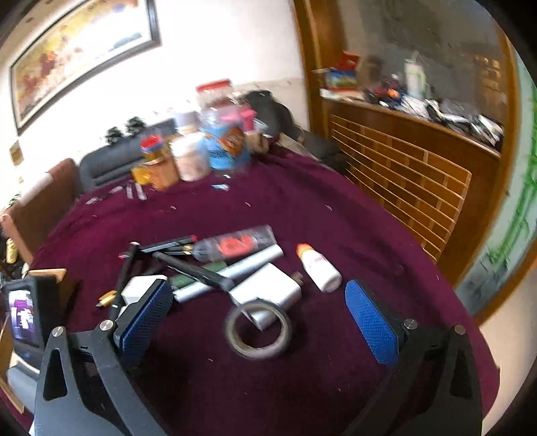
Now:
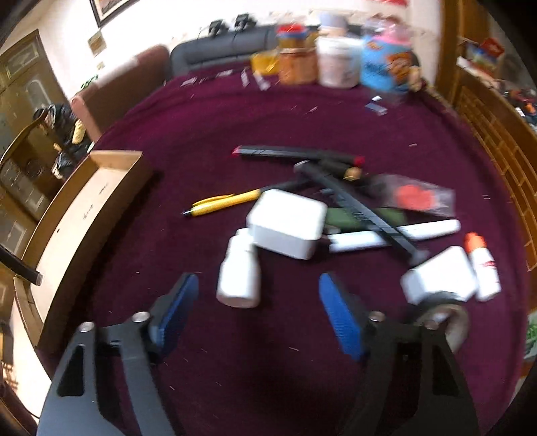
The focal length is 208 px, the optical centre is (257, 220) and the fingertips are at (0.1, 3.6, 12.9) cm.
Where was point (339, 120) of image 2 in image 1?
[190, 210]
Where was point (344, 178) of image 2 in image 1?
[185, 253]
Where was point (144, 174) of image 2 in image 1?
[69, 284]
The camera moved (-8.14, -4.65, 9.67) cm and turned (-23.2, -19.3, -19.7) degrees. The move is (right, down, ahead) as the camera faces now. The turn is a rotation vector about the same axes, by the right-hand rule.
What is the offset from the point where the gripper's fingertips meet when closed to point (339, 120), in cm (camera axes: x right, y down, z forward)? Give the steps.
Same point in image 1: (190, 210)
Lens distortion: too large to triangulate
Estimated depth: about 25.9 cm
Right of the camera: about 11.8 cm
Down from the camera: about -14.5 cm
Offset = (right, down, depth) - fingertips = (11.8, -14.5, 25.9) - (0.1, 3.6, 12.9) = (11.7, -18.1, 13.0) cm
Is that point where the fingertips would close? no
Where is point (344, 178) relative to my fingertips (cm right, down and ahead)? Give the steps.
Same point in image 1: (185, 253)
Lens distortion: too large to triangulate
Estimated depth: about 18.0 cm
Right of the camera: about 8.1 cm
Down from the camera: about -3.9 cm
Offset = (right, down, depth) - fingertips = (8.1, -3.9, 18.0) - (0.1, 3.6, 12.9) = (8.0, -7.5, 5.1) cm
Is that point where the fingertips would close? no
